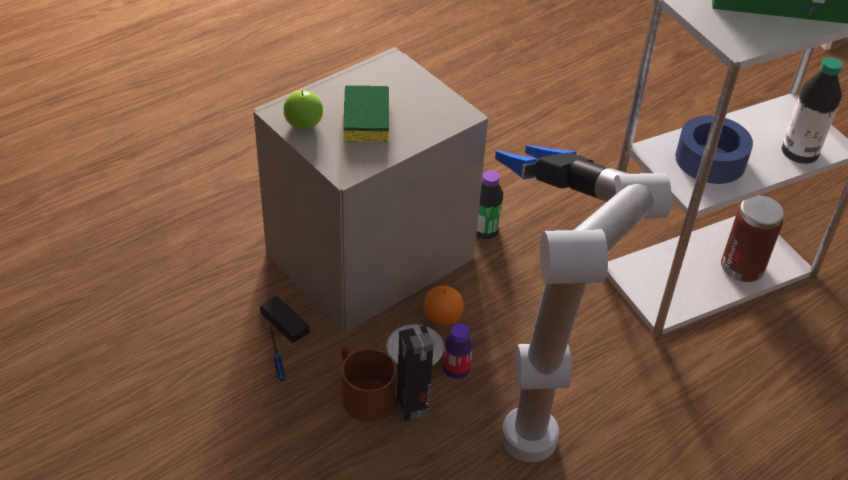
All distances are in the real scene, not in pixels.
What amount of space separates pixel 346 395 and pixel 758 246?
769 millimetres

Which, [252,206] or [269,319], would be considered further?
[252,206]

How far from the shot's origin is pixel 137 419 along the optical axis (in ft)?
5.803

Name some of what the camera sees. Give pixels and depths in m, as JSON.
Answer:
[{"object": "bottle", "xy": [489, 206], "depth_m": 2.029}, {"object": "box", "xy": [414, 372], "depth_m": 1.702}]

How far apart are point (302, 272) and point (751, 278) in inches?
31.75

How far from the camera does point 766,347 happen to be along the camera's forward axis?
192.6cm

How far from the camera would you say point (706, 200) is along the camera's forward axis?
68.68 inches

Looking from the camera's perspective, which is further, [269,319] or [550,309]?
[269,319]

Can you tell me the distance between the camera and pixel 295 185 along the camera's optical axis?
1801mm

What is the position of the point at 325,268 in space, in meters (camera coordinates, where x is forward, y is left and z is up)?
(1.852, 0.165, -0.048)

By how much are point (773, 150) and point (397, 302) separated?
69.0 cm

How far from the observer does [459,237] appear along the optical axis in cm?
197.3

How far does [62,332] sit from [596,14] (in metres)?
1.450

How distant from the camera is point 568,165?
1.741 m

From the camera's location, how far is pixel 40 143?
2.233 meters

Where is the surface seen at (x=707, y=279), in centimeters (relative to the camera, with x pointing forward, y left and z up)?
(201.6, -51.6, -7.2)

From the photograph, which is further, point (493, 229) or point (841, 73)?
point (841, 73)

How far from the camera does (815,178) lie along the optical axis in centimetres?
224.8
